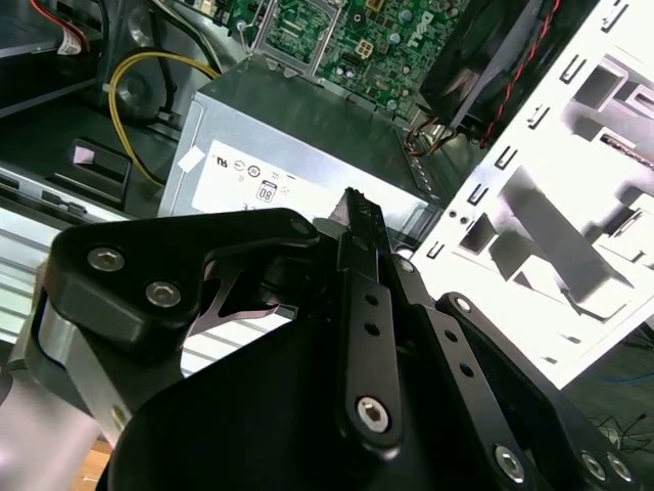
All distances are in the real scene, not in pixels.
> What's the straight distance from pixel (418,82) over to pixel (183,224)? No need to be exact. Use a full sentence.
The real-world distance between pixel (418,82) and pixel (183,224) is approximately 28 centimeters.
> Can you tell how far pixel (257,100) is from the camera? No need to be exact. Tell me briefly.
In camera coordinates, pixel (257,100) has a depth of 23 centimeters.
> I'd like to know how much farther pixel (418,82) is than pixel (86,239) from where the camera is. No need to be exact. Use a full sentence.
Compared with pixel (86,239), pixel (418,82) is farther from the lens by 24 centimeters.
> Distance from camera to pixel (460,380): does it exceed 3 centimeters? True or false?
true
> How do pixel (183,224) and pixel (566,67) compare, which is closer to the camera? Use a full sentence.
Of the two, pixel (183,224) and pixel (566,67), the one nearest the camera is pixel (183,224).
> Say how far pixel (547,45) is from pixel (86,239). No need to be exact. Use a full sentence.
The actual distance between pixel (547,45) and pixel (86,239) is close to 19 centimeters.
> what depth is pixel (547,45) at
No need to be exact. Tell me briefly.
The depth of pixel (547,45) is 17 centimeters.
